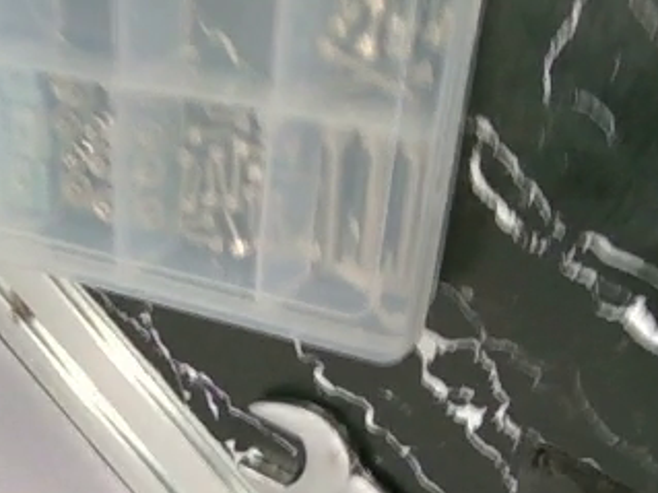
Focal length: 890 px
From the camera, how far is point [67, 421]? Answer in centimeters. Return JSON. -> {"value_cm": 40.2}
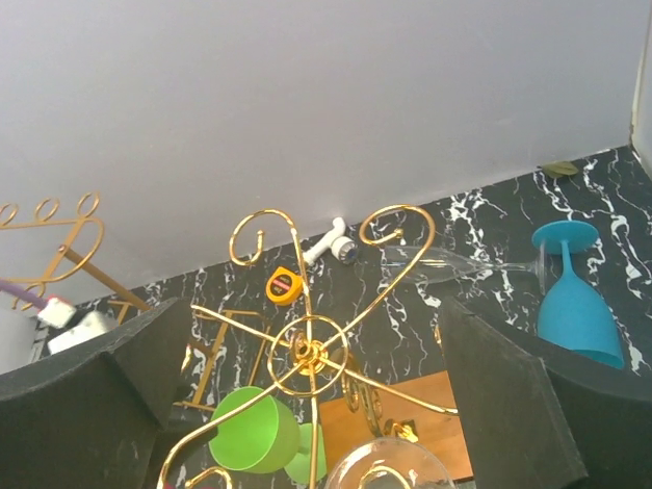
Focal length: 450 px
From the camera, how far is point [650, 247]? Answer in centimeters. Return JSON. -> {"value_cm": 56.5}
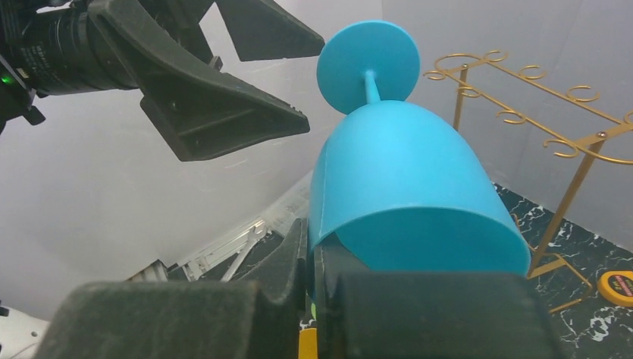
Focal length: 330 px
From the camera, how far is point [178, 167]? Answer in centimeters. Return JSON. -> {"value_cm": 69.2}
